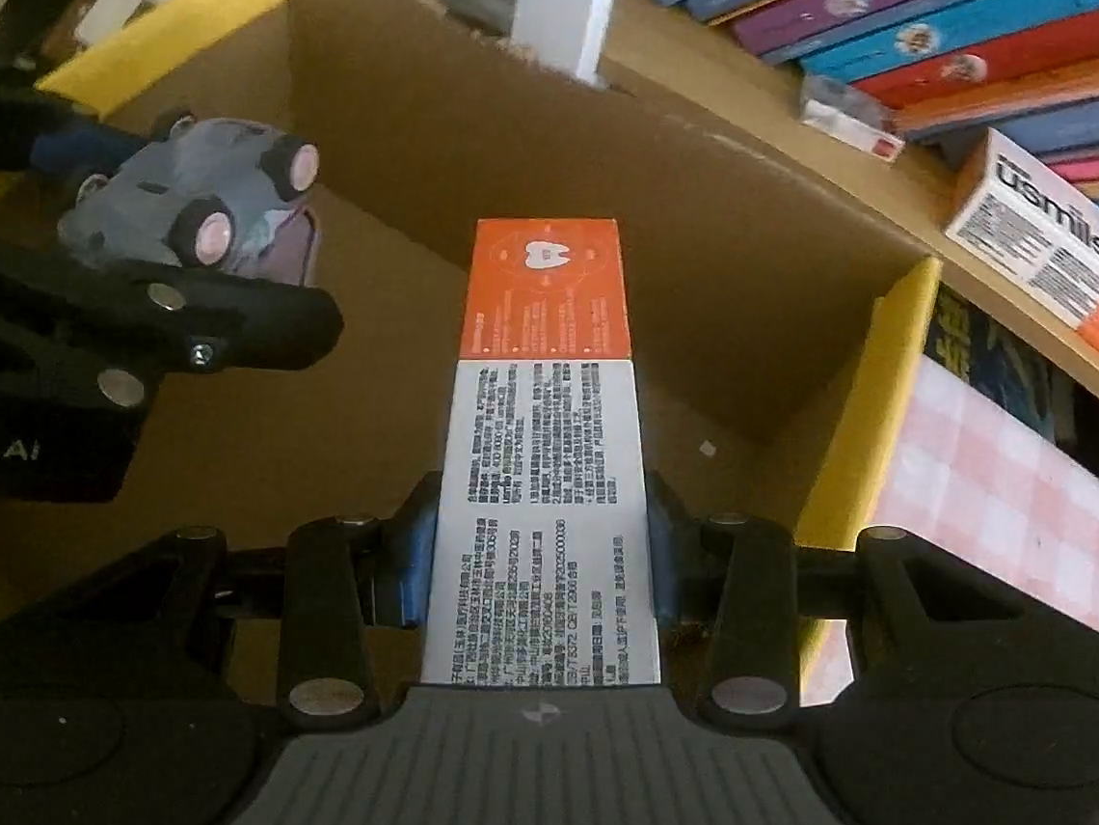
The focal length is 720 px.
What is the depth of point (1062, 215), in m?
0.267
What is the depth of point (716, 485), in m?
0.256
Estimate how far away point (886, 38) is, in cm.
30.6
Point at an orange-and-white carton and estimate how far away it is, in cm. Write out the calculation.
Pixel: (546, 434)
Edge pixels: (443, 453), (642, 453)
Size in the image = 642 - 443 = 199 px
Physical size ≈ 3.6 cm
Distance = focal length * physical size / size in the image = 720 * 3.6 / 199 = 13.0 cm
